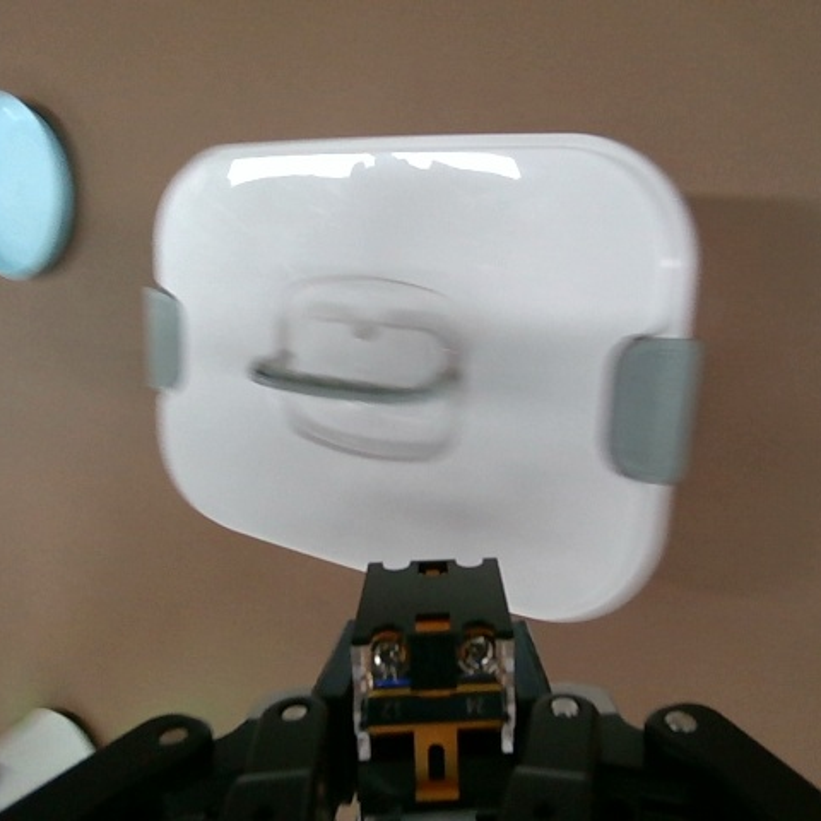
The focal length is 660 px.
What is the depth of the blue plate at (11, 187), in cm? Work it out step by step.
Real size ≈ 18.5 cm
Edges: (11, 96), (11, 277)
Size in pixels = 277 − 96 = 181 px
Distance from the camera = focal length × real size ÷ size in pixels = 660 × 18.5 ÷ 181 = 67.5 cm
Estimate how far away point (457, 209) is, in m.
0.32
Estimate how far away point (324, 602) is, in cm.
60.6
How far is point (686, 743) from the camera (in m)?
0.10
